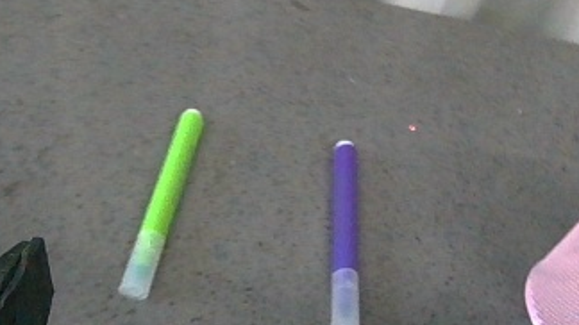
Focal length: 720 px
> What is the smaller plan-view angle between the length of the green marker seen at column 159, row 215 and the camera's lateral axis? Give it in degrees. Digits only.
81
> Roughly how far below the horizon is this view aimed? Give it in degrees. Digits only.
49
